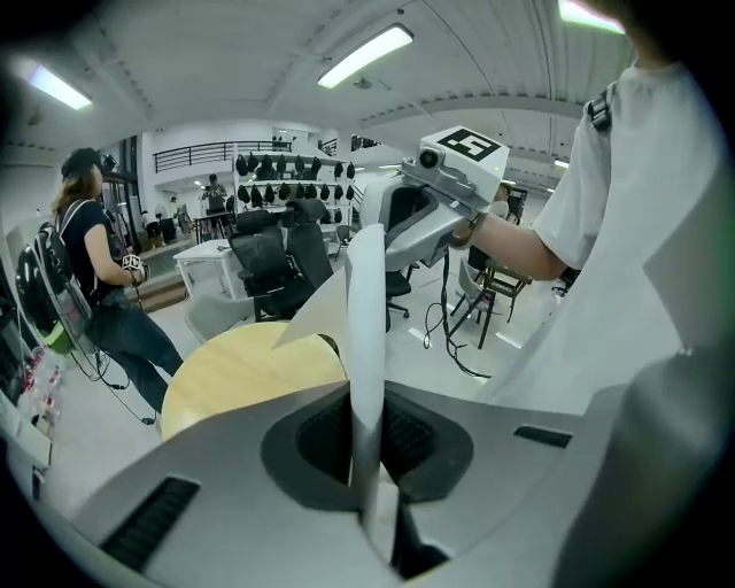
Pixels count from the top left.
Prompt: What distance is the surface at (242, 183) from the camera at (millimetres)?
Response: 1779

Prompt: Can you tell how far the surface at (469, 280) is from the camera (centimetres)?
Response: 136.5

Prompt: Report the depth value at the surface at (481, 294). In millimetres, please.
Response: 1300

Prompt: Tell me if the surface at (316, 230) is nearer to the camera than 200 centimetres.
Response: Yes

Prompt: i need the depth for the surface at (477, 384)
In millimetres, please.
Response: 1228

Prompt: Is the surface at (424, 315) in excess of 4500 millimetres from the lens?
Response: No

